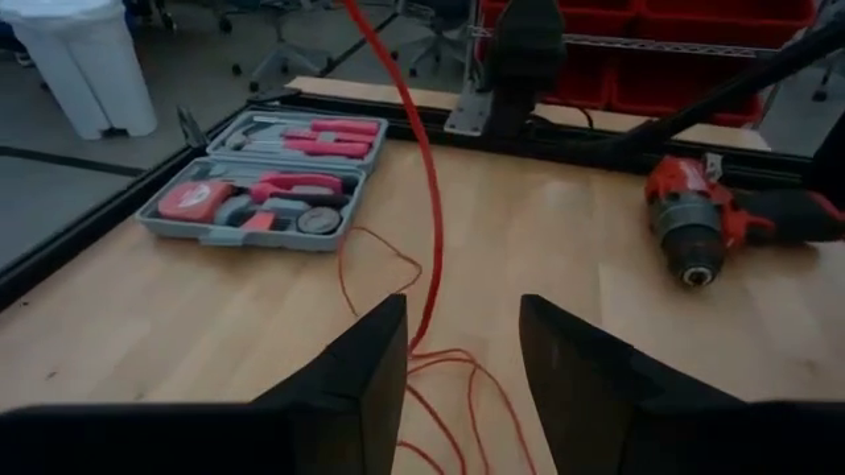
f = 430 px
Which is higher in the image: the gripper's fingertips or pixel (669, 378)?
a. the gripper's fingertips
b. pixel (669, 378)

a

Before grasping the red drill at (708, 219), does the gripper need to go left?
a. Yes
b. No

b

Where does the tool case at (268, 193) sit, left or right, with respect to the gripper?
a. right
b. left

b

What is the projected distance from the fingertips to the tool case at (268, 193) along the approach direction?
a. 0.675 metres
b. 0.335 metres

b

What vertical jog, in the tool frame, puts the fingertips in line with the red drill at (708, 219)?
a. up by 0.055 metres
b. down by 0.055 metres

b

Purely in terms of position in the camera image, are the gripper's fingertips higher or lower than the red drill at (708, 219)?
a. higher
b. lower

b

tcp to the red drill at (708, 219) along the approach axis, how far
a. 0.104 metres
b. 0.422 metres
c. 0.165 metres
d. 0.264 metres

d

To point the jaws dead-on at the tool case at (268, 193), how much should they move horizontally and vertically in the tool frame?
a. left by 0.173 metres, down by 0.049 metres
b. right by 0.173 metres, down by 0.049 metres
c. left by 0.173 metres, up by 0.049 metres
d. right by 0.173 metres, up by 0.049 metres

a

